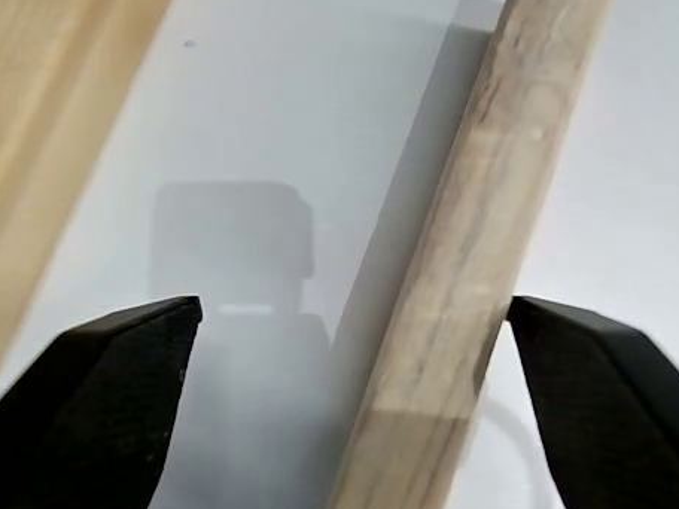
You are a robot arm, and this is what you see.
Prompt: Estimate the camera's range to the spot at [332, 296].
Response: 12.5 centimeters

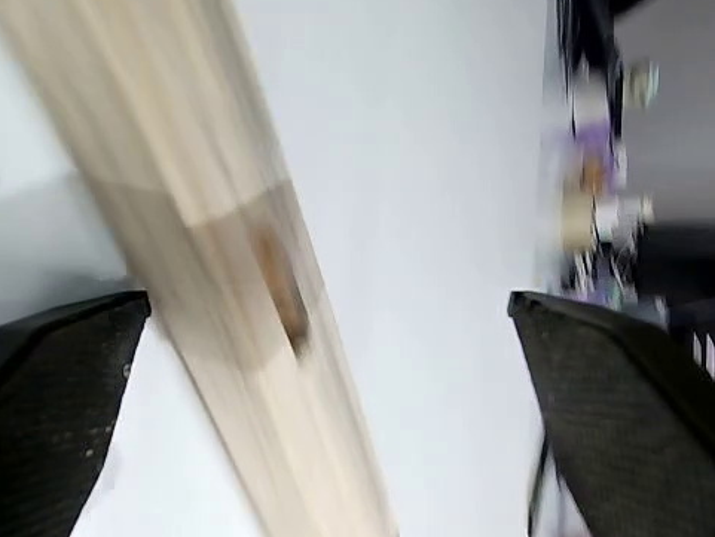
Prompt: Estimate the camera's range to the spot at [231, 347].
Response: 9.7 centimeters

